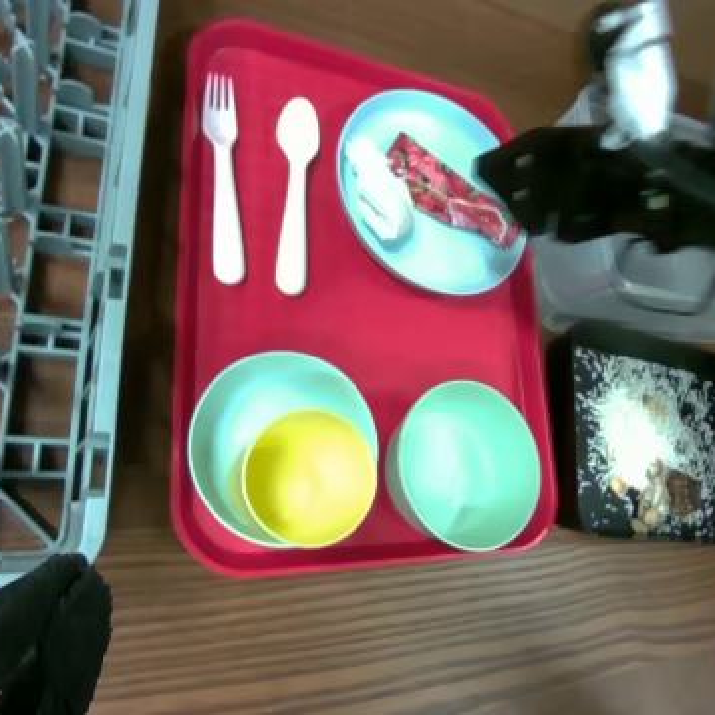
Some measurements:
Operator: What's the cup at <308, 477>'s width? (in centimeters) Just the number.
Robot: 7.2
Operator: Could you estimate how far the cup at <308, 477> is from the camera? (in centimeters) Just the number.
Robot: 35.6
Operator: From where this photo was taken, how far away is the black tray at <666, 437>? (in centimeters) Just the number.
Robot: 61.4
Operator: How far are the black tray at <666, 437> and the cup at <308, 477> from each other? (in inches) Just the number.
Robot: 15.5
